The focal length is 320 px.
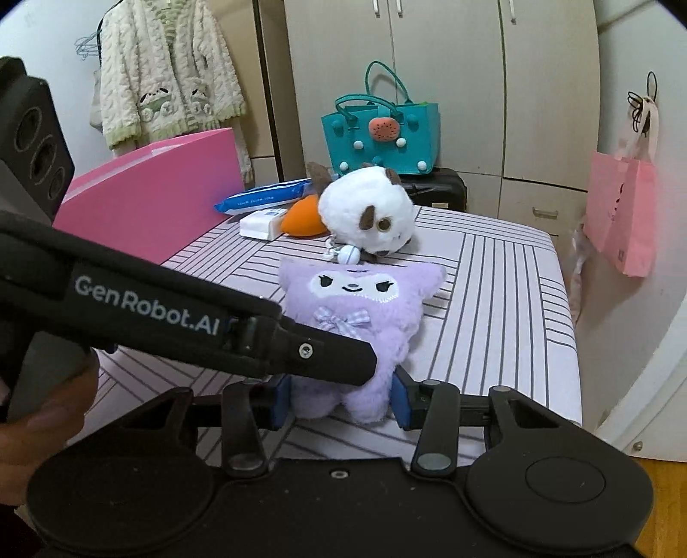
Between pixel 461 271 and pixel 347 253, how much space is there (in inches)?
3.58

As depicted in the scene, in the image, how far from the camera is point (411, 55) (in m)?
0.74

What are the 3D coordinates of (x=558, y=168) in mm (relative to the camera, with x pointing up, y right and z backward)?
(419, 717, -796)

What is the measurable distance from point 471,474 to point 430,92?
3.383ft

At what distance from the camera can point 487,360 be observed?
0.17m

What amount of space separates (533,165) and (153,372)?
1.10 m

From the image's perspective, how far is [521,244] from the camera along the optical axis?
0.884ft

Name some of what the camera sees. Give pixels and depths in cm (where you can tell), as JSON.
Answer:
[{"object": "black case", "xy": [442, 189], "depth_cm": 79.1}, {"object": "pink paper bag", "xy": [623, 219]}, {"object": "teal felt bag", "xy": [382, 137], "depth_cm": 75.3}, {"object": "pink box", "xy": [163, 198], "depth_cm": 27.4}]

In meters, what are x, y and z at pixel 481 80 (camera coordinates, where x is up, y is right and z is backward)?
(0.651, 0.429, -0.724)

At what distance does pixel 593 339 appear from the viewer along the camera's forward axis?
0.74 metres

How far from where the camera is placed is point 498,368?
6.31 inches

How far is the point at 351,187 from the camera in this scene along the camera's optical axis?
0.755 ft

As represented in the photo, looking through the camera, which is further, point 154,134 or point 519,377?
point 154,134

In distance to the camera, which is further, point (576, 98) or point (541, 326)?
point (576, 98)

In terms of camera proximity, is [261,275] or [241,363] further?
[261,275]

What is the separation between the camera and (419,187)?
0.80m

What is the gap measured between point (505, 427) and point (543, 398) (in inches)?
3.86

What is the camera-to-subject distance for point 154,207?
26.8 cm
